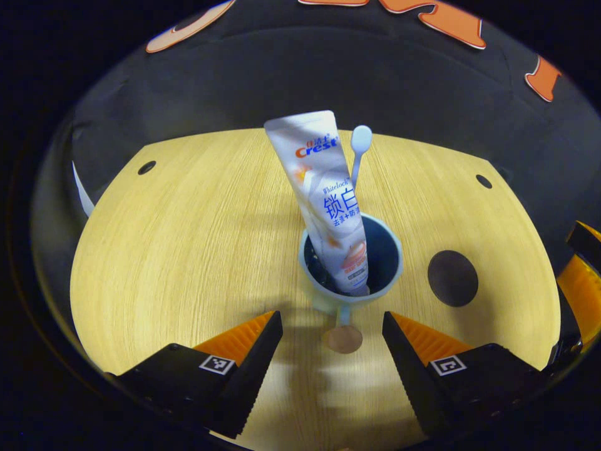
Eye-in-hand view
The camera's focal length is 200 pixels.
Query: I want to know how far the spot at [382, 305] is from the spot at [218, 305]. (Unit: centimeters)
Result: 18.1 cm.
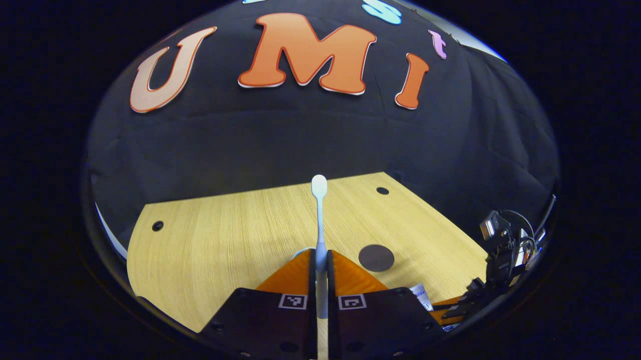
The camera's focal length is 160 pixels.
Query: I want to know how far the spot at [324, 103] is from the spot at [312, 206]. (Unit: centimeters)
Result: 37.7 cm.
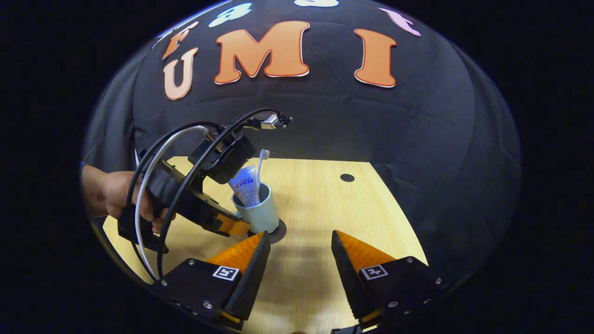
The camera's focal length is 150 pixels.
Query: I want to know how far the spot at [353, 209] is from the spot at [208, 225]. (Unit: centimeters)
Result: 35.4 cm.
